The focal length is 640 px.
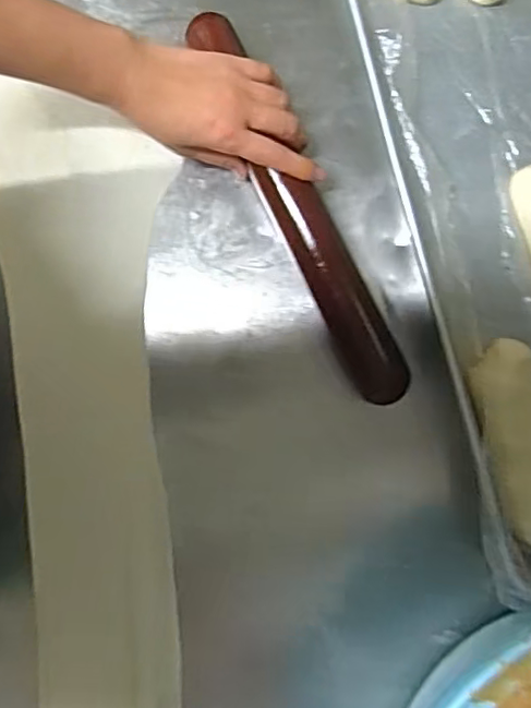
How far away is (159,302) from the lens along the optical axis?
0.497m

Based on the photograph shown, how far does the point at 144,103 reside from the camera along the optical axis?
404 millimetres

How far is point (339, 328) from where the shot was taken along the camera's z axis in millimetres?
483

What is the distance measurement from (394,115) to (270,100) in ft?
0.328

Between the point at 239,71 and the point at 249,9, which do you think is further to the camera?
the point at 249,9

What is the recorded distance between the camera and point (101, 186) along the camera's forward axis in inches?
19.26

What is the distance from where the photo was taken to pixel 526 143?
0.500 metres

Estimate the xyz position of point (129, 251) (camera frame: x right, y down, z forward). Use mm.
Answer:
(-107, -85, 494)

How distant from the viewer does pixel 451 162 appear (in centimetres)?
49.4

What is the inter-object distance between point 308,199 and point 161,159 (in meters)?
0.124

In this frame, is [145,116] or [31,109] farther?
[31,109]

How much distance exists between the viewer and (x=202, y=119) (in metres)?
0.414

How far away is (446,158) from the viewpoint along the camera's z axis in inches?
19.44

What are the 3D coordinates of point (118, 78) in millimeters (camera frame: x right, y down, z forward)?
(-98, -184, 394)

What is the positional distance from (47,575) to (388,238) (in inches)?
13.68

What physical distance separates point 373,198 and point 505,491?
0.746ft

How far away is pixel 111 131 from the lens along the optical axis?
489mm

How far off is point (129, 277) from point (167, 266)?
0.031m

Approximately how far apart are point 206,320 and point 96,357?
0.088 metres

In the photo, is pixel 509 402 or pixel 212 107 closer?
pixel 212 107

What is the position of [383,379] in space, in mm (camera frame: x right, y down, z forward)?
(84, 11, 475)
